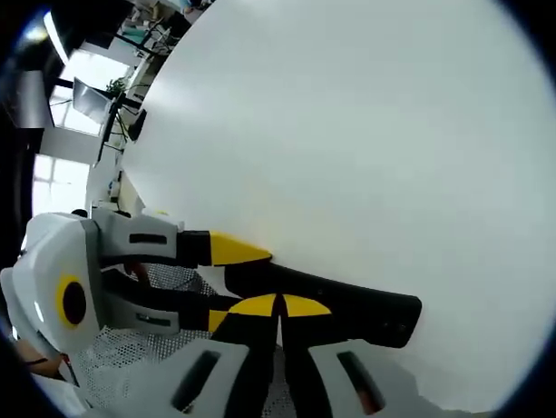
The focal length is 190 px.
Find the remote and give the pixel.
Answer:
[364,304]

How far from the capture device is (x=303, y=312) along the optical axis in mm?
85

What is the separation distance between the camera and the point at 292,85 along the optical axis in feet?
0.526

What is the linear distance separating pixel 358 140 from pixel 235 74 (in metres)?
0.199

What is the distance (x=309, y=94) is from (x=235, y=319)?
0.175m

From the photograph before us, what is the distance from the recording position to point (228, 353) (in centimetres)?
5.0

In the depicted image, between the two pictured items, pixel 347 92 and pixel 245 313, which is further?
pixel 347 92

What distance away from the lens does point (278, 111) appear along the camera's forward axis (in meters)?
0.163

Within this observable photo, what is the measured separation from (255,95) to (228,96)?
50 mm

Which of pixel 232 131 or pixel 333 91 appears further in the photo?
pixel 232 131

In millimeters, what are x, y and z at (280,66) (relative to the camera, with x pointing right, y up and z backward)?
(2, 159, -172)

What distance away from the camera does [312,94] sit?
148mm

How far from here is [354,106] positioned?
0.126m

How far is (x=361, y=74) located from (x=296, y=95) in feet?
0.213

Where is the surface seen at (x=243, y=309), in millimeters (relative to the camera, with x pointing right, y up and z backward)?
(-17, -49, -84)

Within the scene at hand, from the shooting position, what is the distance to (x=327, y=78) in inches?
5.57

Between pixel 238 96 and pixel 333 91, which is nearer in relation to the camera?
pixel 333 91

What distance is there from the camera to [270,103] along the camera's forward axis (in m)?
0.170
